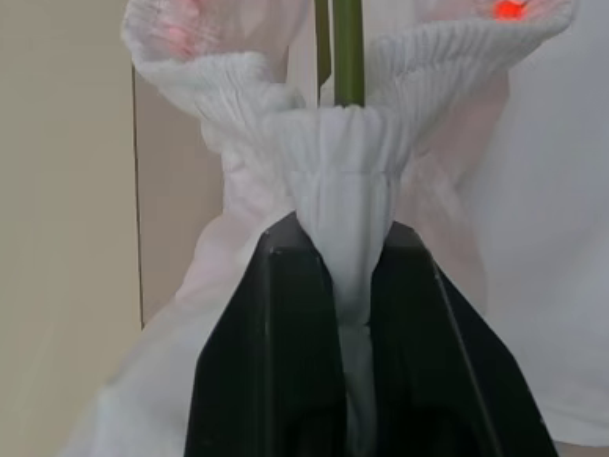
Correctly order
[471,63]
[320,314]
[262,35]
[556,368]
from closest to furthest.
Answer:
[320,314], [471,63], [262,35], [556,368]

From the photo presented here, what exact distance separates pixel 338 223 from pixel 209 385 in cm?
2.4

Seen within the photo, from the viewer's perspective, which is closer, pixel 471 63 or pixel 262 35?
pixel 471 63

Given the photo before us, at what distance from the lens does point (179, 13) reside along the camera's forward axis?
0.418 feet

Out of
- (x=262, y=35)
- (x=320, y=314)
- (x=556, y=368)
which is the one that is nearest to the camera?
(x=320, y=314)

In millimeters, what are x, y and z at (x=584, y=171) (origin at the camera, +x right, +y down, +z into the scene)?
(92, -19, 208)

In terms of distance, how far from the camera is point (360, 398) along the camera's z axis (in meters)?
0.071

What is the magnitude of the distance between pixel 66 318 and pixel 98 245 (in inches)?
1.43

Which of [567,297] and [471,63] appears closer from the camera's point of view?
[471,63]

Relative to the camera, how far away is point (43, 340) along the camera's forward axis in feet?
0.935

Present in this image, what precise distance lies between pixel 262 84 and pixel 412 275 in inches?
1.47

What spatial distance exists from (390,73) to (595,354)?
144 millimetres

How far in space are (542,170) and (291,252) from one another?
0.538 ft

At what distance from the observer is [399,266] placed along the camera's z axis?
71 mm

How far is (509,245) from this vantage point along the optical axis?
0.688 feet

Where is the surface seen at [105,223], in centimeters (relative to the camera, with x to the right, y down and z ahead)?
(-9.5, -0.2, 29.3)

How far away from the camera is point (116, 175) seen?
300 millimetres

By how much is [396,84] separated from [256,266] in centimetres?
3.3

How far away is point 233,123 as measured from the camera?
9.3 cm

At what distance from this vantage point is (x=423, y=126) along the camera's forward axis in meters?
0.088

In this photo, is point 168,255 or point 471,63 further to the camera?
point 168,255

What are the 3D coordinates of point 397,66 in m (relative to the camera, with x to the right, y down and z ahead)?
(0.013, -0.022, 0.085)

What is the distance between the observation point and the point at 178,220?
10.94 inches
